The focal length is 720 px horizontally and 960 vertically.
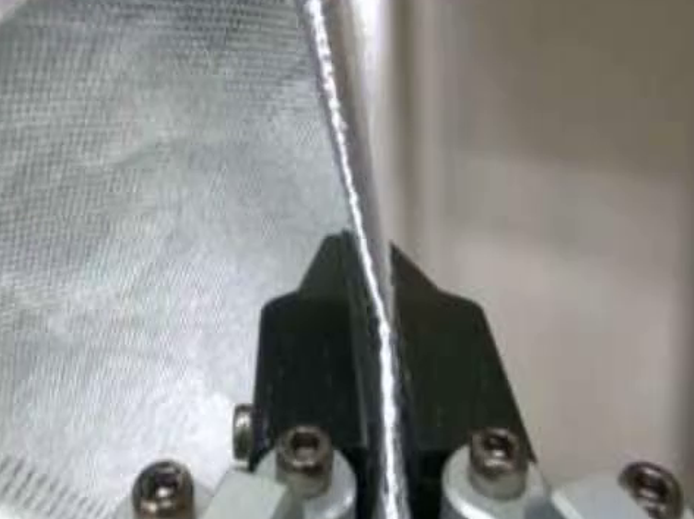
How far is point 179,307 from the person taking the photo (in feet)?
0.551

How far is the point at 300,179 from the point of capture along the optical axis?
0.520ft

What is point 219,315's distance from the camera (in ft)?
0.554

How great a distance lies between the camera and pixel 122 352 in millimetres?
168

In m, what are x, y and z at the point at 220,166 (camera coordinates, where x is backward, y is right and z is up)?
(-0.159, -0.028, 0.016)

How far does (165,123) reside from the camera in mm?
155

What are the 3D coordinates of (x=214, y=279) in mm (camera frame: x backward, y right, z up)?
(-167, -31, -4)

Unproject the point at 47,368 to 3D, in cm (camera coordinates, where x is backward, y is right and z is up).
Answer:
(-16.6, -7.2, -2.0)

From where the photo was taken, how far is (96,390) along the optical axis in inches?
6.64

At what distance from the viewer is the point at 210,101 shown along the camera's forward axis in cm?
15.4

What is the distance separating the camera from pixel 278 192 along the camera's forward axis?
16.0 centimetres

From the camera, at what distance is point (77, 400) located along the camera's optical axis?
0.168 meters
